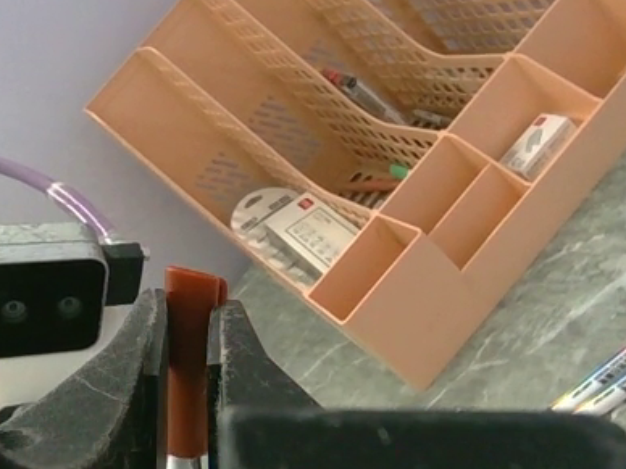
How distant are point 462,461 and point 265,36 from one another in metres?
0.643

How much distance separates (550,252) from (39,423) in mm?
485

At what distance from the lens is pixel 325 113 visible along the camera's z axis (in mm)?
731

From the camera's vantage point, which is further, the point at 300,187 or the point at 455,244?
the point at 300,187

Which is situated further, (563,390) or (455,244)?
(455,244)

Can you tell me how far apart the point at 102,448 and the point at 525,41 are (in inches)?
21.43

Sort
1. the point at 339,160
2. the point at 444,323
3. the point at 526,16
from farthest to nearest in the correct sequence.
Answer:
1. the point at 339,160
2. the point at 526,16
3. the point at 444,323

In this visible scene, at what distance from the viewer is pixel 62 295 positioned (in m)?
0.222

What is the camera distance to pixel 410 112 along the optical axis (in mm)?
760

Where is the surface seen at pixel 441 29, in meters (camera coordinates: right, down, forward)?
(0.132, -0.214, 0.750)

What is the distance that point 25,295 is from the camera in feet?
0.707

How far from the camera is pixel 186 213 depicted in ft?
2.695

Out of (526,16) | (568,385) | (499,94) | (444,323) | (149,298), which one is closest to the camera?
(149,298)

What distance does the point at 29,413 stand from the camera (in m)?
0.083

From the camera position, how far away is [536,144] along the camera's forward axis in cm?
54.2

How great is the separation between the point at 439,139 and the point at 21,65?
1.502ft

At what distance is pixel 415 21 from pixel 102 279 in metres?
0.610

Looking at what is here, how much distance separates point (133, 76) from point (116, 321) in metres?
0.486

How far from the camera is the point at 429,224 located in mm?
549

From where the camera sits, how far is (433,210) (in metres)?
0.548

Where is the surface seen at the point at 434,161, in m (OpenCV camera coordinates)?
(0.090, -0.055, 0.543)

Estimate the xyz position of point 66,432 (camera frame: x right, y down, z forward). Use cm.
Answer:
(-2.8, 2.2, 7.6)

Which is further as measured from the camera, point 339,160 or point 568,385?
point 339,160
